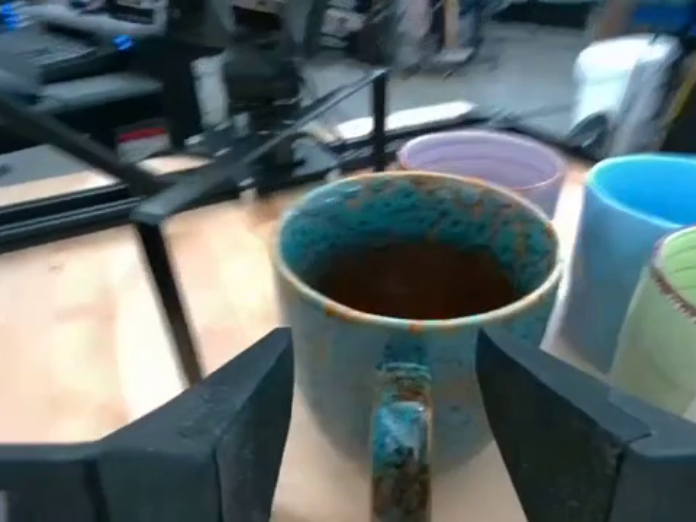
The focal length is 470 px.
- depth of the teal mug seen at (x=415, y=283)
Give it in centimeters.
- About 21.6cm
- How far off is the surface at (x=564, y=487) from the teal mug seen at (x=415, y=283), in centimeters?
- About 14.7cm
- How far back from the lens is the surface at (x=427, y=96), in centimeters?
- About 394.0cm
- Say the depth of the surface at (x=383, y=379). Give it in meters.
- About 0.124m
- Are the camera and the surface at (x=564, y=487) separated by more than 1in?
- Yes
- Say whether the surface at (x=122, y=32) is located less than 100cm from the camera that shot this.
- Yes
